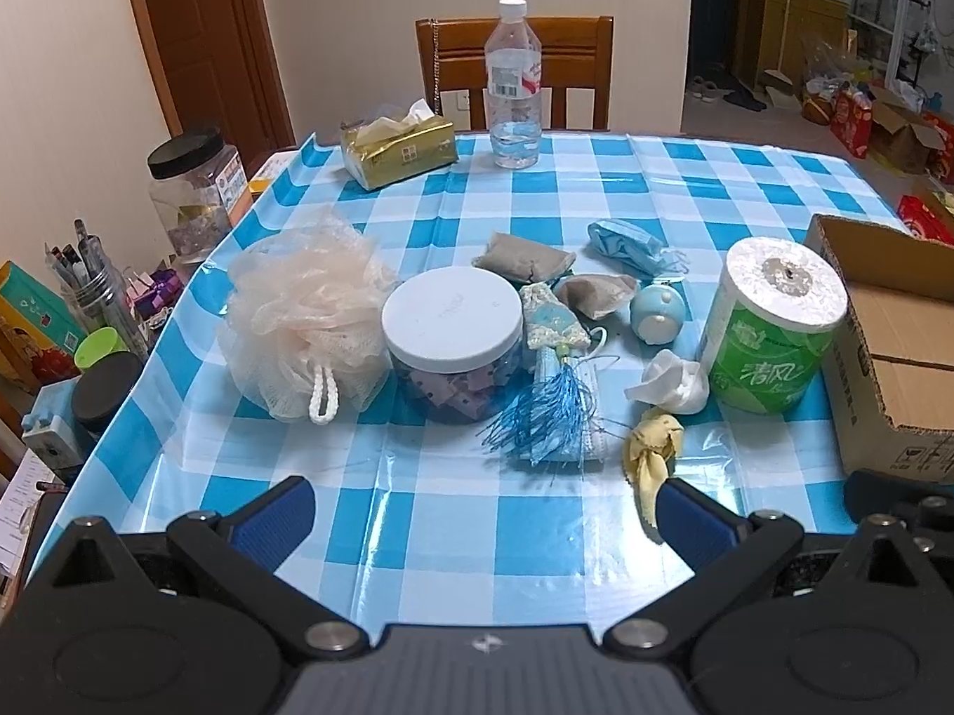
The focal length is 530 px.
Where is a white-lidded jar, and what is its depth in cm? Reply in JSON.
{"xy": [451, 321], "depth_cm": 34.8}
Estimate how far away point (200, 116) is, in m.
1.82
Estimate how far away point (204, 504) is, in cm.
33.1
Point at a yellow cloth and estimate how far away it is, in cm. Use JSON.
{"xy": [653, 442], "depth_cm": 32.4}
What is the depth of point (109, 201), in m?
1.04
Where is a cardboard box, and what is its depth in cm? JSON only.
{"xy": [931, 356], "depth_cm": 36.1}
